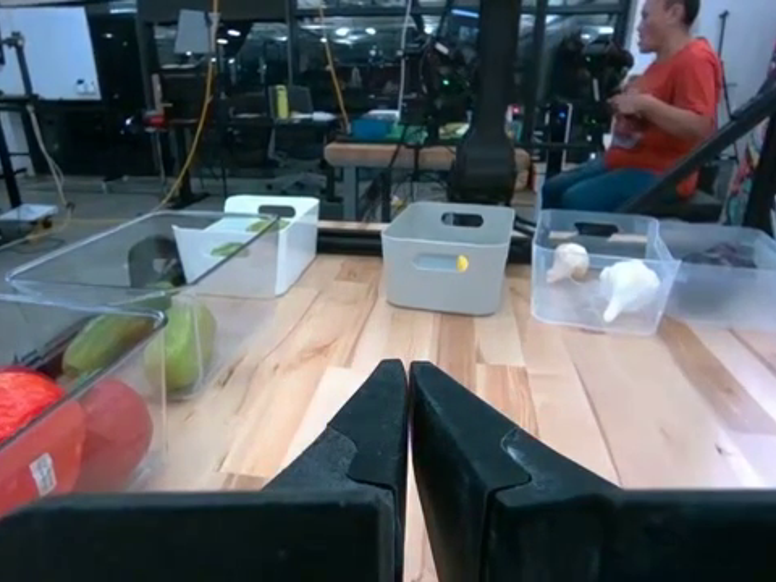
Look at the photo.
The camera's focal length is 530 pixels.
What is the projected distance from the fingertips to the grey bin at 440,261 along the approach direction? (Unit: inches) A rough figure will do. Around 17 in forward.
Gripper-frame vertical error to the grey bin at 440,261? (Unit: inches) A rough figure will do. It's 4 in down.
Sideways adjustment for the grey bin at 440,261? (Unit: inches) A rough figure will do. About 3 in to the right.
